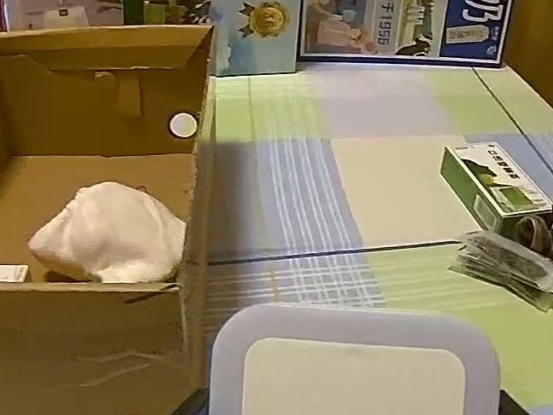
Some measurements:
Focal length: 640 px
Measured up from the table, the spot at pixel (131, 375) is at 3 inches.
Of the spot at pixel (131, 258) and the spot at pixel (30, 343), the spot at pixel (30, 343) is higher.
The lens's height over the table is 12 inches.
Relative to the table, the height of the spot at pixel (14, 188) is 0 inches.
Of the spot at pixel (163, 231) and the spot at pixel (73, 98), the spot at pixel (73, 98) is higher.
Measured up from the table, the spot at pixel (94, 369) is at 3 inches.
